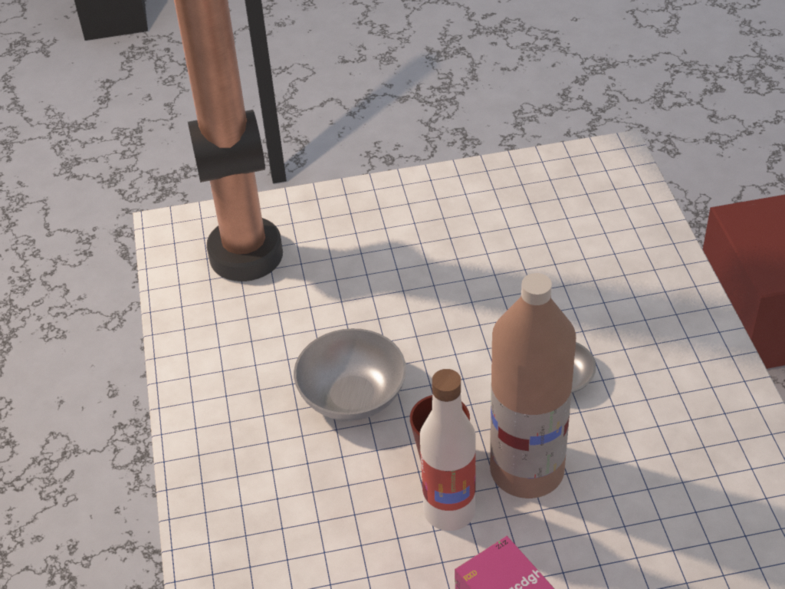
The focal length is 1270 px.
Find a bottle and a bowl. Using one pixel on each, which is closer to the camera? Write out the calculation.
Bottle: at (448, 456), depth ≈ 134.6 cm
Bowl: at (349, 373), depth ≈ 161.0 cm
Comparison: 134.6 < 161.0
Closer: bottle
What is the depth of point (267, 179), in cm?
323.9
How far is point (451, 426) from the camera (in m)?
1.330
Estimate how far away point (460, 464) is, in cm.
136.0
